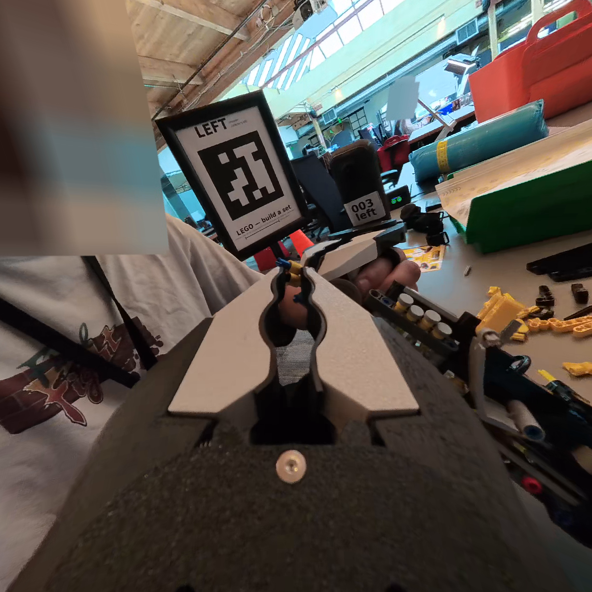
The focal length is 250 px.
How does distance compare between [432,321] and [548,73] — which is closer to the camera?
[432,321]

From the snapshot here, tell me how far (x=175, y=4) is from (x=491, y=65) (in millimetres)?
4061

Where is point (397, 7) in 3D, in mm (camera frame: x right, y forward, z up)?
(1787, 4355, 5052)

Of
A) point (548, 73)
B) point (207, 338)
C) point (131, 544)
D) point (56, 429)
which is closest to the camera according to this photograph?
point (131, 544)

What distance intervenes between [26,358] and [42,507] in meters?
0.13

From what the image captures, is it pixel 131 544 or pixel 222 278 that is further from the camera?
pixel 222 278

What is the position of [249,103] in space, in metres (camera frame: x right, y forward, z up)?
(-0.102, 0.549, 0.425)

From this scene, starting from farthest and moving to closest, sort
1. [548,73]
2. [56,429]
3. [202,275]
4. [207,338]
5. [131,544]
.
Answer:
[548,73], [202,275], [56,429], [207,338], [131,544]

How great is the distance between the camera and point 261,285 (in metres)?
0.11

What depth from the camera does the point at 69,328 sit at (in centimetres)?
25.7

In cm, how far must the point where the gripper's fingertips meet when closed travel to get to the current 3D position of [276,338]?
36.2

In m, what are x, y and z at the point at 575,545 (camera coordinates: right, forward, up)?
(0.161, 0.143, -0.143)

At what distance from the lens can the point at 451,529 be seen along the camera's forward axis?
42 millimetres

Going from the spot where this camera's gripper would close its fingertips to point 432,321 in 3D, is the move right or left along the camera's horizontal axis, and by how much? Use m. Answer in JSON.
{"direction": "right", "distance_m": 0.071}

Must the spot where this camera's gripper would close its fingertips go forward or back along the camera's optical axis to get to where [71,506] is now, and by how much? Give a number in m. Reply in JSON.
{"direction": "back", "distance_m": 0.105}

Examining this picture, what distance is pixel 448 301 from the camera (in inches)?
14.11

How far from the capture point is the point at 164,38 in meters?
3.79

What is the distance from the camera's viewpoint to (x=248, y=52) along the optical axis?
14.136 ft

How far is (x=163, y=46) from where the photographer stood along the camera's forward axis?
3923 millimetres

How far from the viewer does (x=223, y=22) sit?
372.5 cm

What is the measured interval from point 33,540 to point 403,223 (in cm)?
42.3

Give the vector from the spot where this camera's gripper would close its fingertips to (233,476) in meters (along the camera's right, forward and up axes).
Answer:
(-0.011, -0.104, -0.050)

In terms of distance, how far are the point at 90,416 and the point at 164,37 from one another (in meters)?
5.64

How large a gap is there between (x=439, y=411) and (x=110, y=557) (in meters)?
0.07

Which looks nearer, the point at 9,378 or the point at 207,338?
the point at 207,338

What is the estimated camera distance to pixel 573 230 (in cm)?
35.9

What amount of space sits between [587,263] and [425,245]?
252mm
